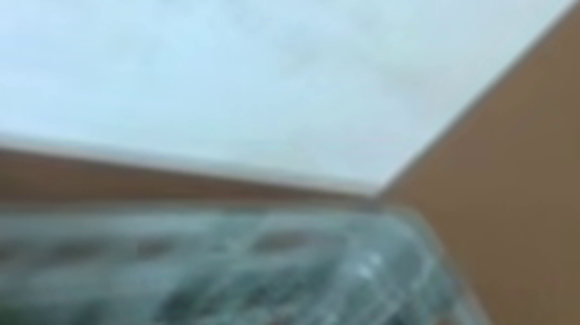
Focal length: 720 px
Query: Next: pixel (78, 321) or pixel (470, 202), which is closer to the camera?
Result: pixel (78, 321)
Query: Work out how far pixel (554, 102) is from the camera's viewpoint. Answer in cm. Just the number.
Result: 54.4
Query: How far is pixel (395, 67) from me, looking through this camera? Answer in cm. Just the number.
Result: 52.4
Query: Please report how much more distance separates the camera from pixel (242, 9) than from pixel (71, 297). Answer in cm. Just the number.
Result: 9.6
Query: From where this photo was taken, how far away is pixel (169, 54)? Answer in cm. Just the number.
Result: 44.0
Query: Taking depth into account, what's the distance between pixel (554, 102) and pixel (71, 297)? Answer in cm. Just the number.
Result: 38.2
